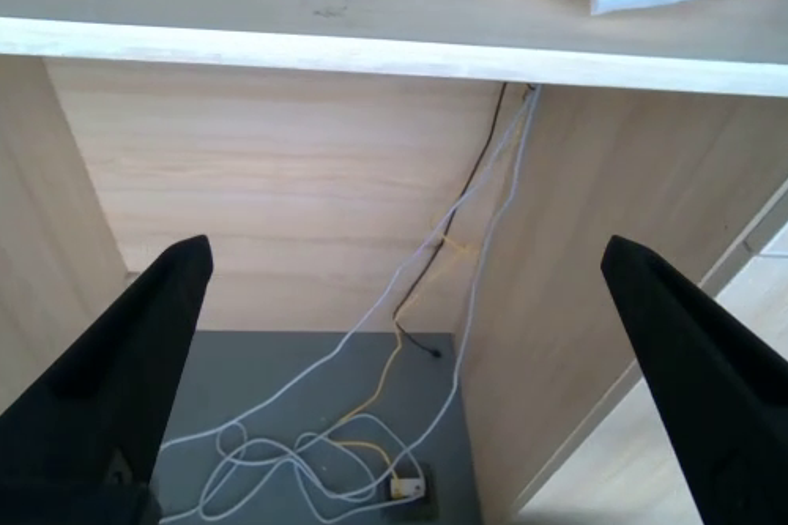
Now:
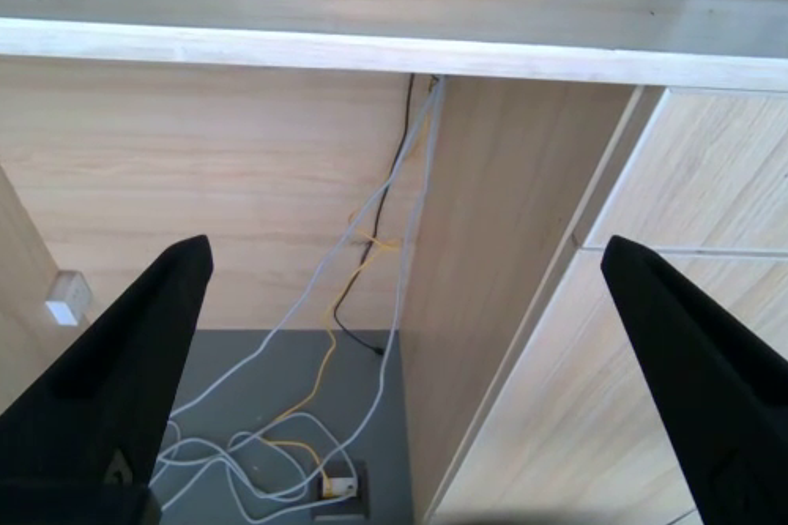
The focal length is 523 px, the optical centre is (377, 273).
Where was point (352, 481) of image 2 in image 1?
[419, 482]
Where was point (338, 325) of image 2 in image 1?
[397, 328]
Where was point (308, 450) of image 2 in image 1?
[378, 451]
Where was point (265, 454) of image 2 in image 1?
[332, 455]
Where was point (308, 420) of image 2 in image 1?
[371, 421]
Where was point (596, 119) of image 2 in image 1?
[787, 130]
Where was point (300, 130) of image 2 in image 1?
[384, 136]
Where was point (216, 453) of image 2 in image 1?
[284, 453]
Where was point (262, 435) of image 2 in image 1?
[328, 436]
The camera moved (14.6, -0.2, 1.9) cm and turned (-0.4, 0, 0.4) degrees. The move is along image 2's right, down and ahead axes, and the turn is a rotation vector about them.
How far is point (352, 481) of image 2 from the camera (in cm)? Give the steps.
In image 1: (419, 482)
Lens distortion: small
With the camera's turn undone = (419, 482) rotated by (0.4, 0, -0.4) degrees = (420, 477)
Parallax in x = 420 - 352 = 68 px
Pixels from centre = 420 - 377 = 43 px
Depth = (focal length * move right - pixels from centre * move ahead) / parallax = (523 * 14.6 - 43 * 1.9) / 68 = (7635.8 - 81.7) / 68 = 7554.1 / 68 = 111.1 cm
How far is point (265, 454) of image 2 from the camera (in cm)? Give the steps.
In image 1: (332, 455)
Lens distortion: small
With the camera's turn undone = (332, 455) rotated by (0.4, 0, -0.4) degrees = (333, 451)
Parallax in x = 333 - 265 = 68 px
Pixels from centre = 333 - 377 = -44 px
Depth = (focal length * move right - pixels from centre * move ahead) / parallax = (523 * 14.6 - (-44) * 1.9) / 68 = (7635.8 - (-83.6)) / 68 = 7719.4 / 68 = 113.5 cm
